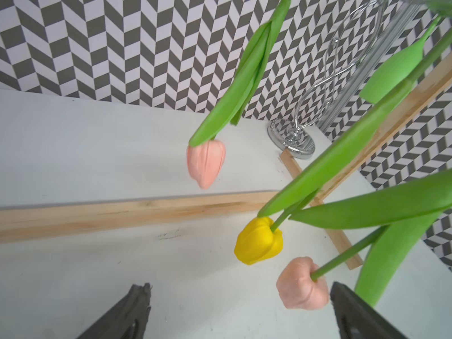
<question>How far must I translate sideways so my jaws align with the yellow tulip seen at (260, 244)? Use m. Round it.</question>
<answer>Around 0.03m right.</answer>
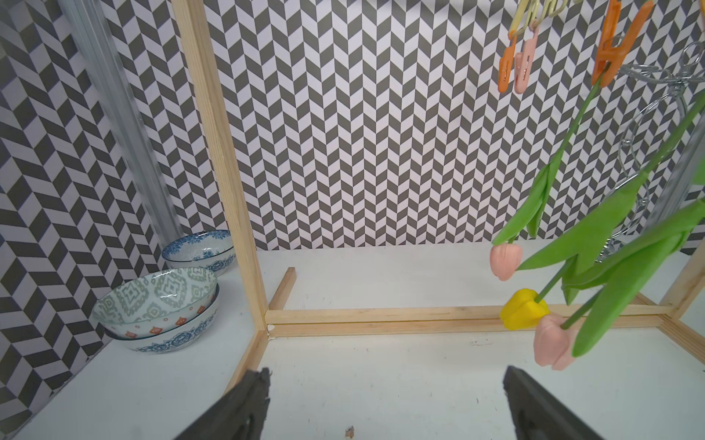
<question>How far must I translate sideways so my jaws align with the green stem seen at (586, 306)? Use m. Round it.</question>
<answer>Around 0.17m right.</answer>
